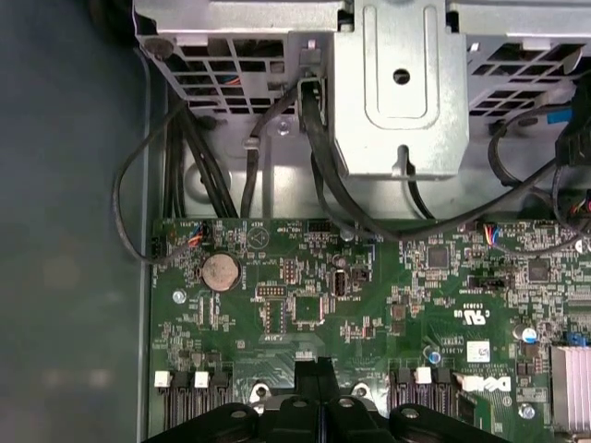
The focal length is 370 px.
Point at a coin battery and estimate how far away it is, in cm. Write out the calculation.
Pixel: (221, 269)
Opposite edges: (206, 286), (234, 258)
Size in the image = sqrt((234 - 206)^2 + (286 - 258)^2) = 40 px
True size: about 2.2 cm
Distance = focal length * true size / size in the image = 370 * 2.2 / 40 = 20.4 cm
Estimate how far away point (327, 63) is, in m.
0.14
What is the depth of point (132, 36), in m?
0.17
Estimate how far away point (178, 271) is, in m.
0.21
